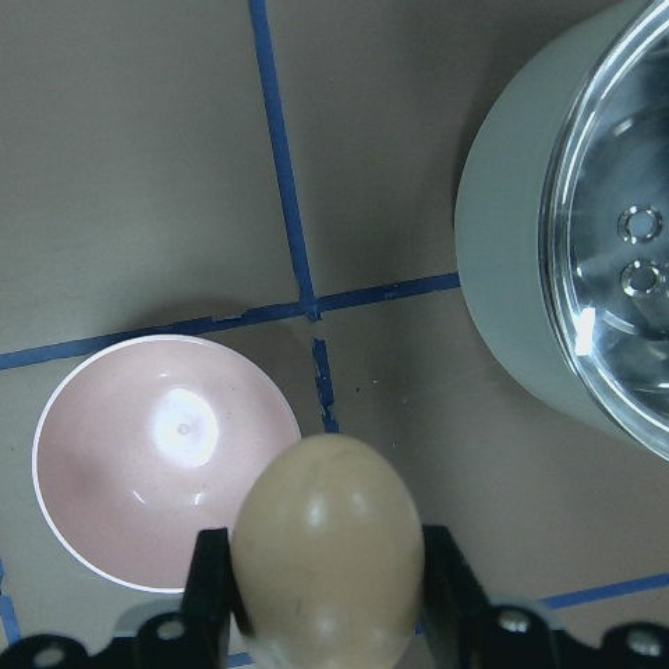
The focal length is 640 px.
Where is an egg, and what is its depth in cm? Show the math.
Location: (328, 558)
Edge pixels: (232, 551), (423, 551)
Apparent size = 423 - 232 = 191 px
Actual size ≈ 4.3 cm
Distance = focal length × actual size / apparent size = 640 × 4.3 / 191 = 14.4 cm
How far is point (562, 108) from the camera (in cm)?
27.3
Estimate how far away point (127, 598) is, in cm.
43.9
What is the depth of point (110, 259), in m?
0.399
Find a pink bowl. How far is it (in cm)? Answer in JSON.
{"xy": [160, 431], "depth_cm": 41.0}
